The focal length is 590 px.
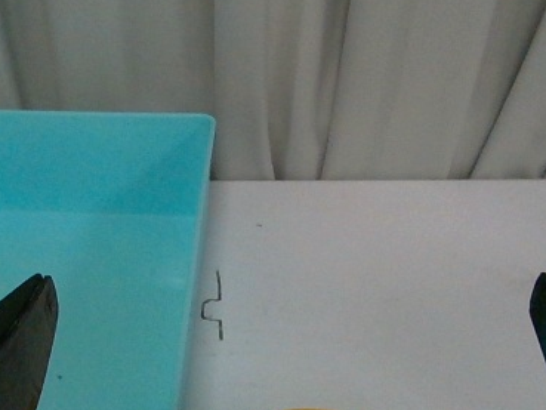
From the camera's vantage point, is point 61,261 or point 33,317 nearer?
point 33,317

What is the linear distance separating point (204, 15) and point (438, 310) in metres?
0.302

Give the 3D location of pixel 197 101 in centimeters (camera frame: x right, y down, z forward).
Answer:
(-7.0, -9.6, 53.6)

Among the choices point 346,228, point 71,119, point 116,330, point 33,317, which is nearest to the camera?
point 33,317

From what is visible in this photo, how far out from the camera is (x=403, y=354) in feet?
1.422

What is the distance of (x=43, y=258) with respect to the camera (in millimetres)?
484

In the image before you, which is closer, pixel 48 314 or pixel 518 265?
pixel 48 314

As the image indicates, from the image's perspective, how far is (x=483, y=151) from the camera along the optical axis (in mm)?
605

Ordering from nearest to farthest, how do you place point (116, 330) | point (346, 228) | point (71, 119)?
point (116, 330), point (71, 119), point (346, 228)

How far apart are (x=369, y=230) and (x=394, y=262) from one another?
0.047m

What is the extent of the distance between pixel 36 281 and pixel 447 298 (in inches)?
16.97

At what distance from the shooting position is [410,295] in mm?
483

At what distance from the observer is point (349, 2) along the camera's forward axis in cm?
48.1

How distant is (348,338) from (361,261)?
8.8 centimetres

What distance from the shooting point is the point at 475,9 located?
0.485 meters

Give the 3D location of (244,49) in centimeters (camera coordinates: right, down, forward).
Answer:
(-2.4, -13.1, 49.1)

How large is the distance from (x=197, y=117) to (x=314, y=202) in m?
0.156

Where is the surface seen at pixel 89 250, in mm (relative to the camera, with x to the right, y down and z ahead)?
(-155, 38, 493)

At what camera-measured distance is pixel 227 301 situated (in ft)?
1.524

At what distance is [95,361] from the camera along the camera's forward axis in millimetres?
400

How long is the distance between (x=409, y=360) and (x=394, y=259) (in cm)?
10.7

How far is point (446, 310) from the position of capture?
472mm

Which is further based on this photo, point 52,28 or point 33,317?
point 52,28
